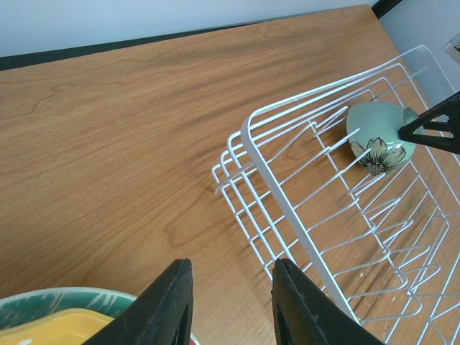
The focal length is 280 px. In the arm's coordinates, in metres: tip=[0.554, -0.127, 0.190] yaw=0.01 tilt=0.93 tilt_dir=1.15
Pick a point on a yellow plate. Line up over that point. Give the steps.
Yellow plate: pixel (72, 326)
Where the gripper would land: (132, 283)
Offset right in the picture ≈ -0.042 m
Offset up in the picture ≈ -0.024 m
Picture right, in the arm's axes = (cos(yaw), sin(yaw)) = (cos(0.01), sin(0.01)) = (1.000, 0.010)
Picture up, in the arm's axes = (-sin(yaw), cos(yaw)) = (-0.010, 1.000)
Move = offset right × picture right + offset up × picture up = -0.042 × (1.000, 0.010) + (-0.024) × (-0.010, 1.000) = (-0.042, -0.024) m
Goal = tip + move = (0.554, -0.127) + (-0.042, -0.024) = (0.512, -0.151) m
Length of the move = √((-0.042)² + (-0.024)²) = 0.048 m
Lined up already (within 0.02 m)? 0.048 ≥ 0.02, so no
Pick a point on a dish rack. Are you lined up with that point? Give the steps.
Dish rack: pixel (372, 238)
Where the gripper would land: (132, 283)
Offset right in the picture ≈ 0.330 m
Offset up in the picture ≈ 0.061 m
Picture right, in the arm's axes = (cos(yaw), sin(yaw)) = (cos(0.01), sin(0.01)) = (1.000, 0.010)
Picture up, in the arm's axes = (-sin(yaw), cos(yaw)) = (-0.010, 1.000)
Move = offset right × picture right + offset up × picture up = 0.330 × (1.000, 0.010) + 0.061 × (-0.010, 1.000) = (0.329, 0.064) m
Goal = tip + move = (0.554, -0.127) + (0.329, 0.064) = (0.883, -0.063) m
Length of the move = √(0.329² + 0.064²) = 0.335 m
Lined up (within 0.02 m)? 0.335 ≥ 0.02, so no
